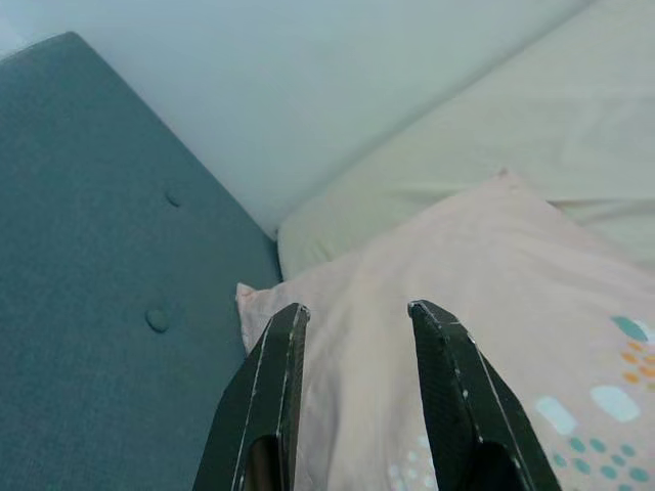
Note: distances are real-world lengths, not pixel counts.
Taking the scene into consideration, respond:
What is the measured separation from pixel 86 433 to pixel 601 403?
0.316m

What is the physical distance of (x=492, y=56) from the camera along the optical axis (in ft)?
2.628

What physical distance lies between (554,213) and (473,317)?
0.234 m

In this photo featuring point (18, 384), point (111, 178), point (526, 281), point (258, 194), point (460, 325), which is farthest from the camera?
point (258, 194)

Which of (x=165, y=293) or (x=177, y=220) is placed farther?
(x=177, y=220)

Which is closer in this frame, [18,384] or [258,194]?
[18,384]

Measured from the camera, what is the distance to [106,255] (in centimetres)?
36.4

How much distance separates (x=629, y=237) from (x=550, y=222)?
0.082m

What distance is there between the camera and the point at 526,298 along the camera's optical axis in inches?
13.22

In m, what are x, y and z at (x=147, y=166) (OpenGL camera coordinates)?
(-0.236, 0.101, -0.538)

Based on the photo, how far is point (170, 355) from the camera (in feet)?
1.178

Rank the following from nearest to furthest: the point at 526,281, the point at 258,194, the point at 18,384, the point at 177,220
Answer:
the point at 18,384 → the point at 526,281 → the point at 177,220 → the point at 258,194

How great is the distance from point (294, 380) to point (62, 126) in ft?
1.498

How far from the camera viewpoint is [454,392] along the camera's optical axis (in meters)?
0.078

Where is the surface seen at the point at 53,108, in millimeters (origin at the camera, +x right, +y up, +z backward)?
(-285, 139, -427)

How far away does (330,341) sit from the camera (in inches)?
14.37

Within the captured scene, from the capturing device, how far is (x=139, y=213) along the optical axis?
0.452 metres

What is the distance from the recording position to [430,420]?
0.092 metres

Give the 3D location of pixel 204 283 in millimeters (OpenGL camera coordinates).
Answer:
(-149, -47, -492)

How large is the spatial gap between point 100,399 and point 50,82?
367 mm

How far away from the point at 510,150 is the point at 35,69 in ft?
2.018

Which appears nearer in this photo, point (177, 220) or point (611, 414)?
point (611, 414)

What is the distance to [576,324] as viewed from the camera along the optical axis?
0.999 feet
